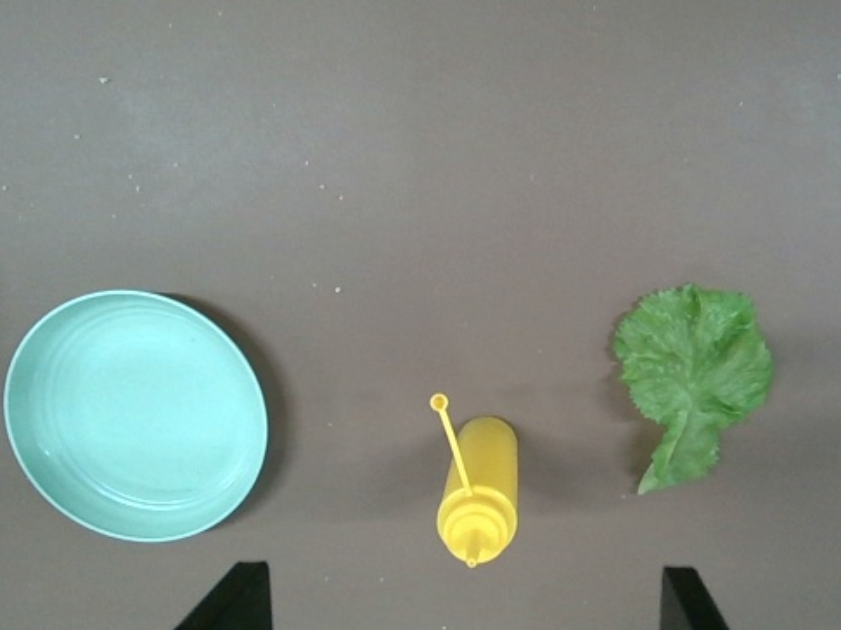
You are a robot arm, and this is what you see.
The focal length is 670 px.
Roughly how far is the leaf at (691,348) from the mint green plate at (134,400) in the actual scene?

around 43.3 cm

teleop here, will the mint green plate at (134,400) fit between the pads at 50 cm open?

yes

